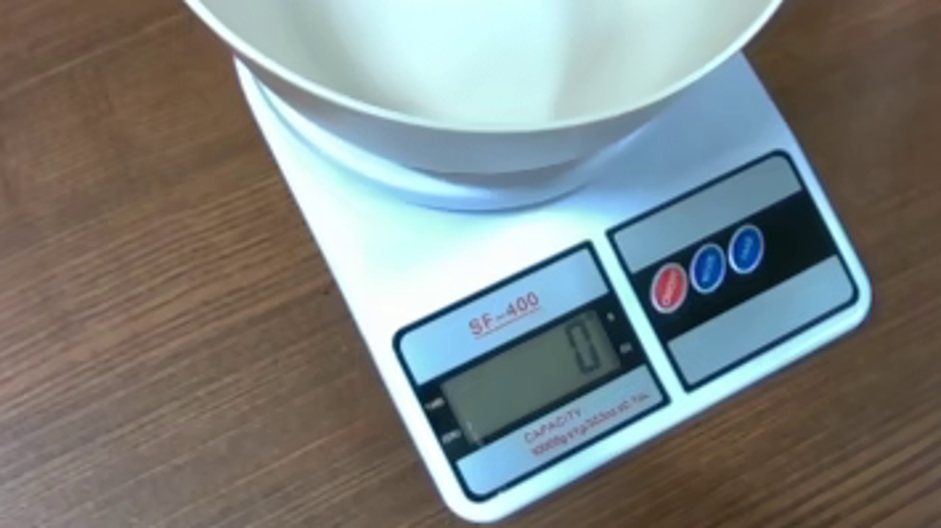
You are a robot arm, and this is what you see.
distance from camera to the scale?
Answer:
26.1 cm
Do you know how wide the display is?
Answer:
2.0 cm
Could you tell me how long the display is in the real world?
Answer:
5.2 cm
